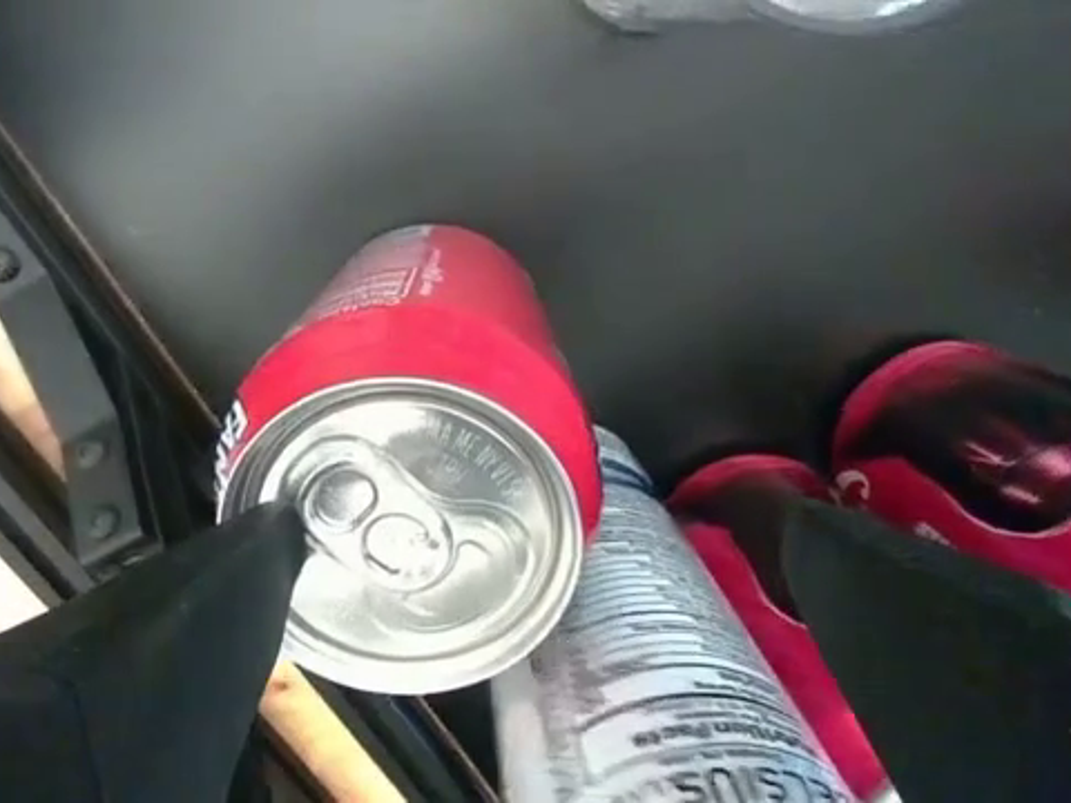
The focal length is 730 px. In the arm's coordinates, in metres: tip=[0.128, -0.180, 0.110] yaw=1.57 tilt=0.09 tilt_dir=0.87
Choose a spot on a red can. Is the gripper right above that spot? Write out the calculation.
Red can: at (407, 502)
Spot straight below the gripper: (535, 533)
Gap right in the image: about -0.019 m
Gap up in the image: about 0.009 m
Image right, in the arm's axes = (cos(yaw), sin(yaw)) = (cos(1.57), sin(1.57)) = (0.001, 1.000)
Image up, in the arm's axes = (-sin(yaw), cos(yaw)) = (-1.000, 0.001)
Move = gap right * image right + gap up * image up = -0.019 * (0.001, 1.000) + 0.009 * (-1.000, 0.001) = (-0.009, -0.019) m
New position = tip + move = (0.128, -0.180) + (-0.009, -0.019) = (0.119, -0.199) m
Length of the move = sqrt((-0.009)^2 + (-0.019)^2) = 0.021 m
Lined up (within 0.02 m)? 0.021 >= 0.02, so no
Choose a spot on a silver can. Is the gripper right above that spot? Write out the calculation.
Silver can: at (674, 668)
Spot straight below the gripper: (535, 533)
Gap right in the image: about 0.023 m
Gap up in the image: about -0.026 m
Image right, in the arm's axes = (cos(yaw), sin(yaw)) = (cos(1.57), sin(1.57)) = (0.001, 1.000)
Image up, in the arm's axes = (-sin(yaw), cos(yaw)) = (-1.000, 0.001)
Move = gap right * image right + gap up * image up = 0.023 * (0.001, 1.000) + (-0.026) * (-1.000, 0.001) = (0.026, 0.023) m
New position = tip + move = (0.128, -0.180) + (0.026, 0.023) = (0.154, -0.157) m
Length of the move = sqrt(0.026^2 + 0.023^2) = 0.035 m
Lined up (within 0.02 m)? 0.035 >= 0.02, so no
